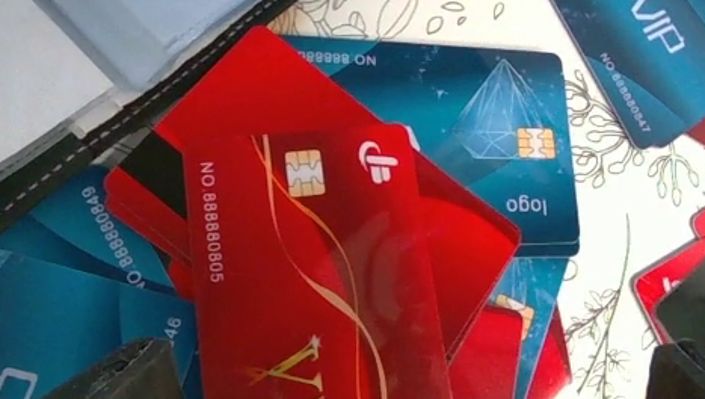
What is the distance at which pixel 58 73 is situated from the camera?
0.15 m

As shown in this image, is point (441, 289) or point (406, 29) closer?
point (441, 289)

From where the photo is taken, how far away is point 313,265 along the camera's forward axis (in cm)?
15.3

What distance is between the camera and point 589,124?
187mm

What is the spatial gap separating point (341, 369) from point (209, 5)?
8.9cm

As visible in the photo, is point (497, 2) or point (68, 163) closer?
point (68, 163)

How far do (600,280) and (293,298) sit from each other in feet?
0.28

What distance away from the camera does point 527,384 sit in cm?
16.5

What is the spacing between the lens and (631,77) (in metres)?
0.19

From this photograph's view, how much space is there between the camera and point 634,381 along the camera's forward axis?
0.18 m

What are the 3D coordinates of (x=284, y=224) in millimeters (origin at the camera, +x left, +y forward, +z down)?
(15, 154, 5)

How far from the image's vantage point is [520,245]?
16.8 cm

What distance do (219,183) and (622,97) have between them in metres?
0.12

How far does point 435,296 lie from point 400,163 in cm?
3.3

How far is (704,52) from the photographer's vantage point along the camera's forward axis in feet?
0.64

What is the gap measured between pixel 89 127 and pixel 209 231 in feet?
0.12

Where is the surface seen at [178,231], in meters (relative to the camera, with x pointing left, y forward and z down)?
(0.038, 0.151, 0.007)

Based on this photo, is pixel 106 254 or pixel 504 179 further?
pixel 504 179

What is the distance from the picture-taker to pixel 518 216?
17.0 centimetres

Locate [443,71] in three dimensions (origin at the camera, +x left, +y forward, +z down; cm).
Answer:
(-2.5, 17.3, -3.4)

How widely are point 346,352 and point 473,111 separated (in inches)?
2.76
